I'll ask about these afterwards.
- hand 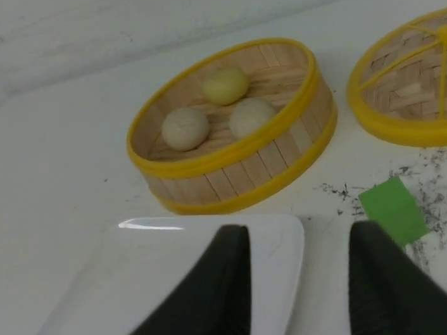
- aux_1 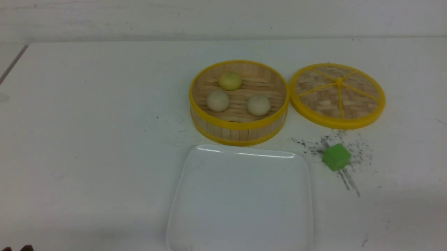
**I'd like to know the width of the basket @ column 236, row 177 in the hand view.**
approximately 7.3 inches

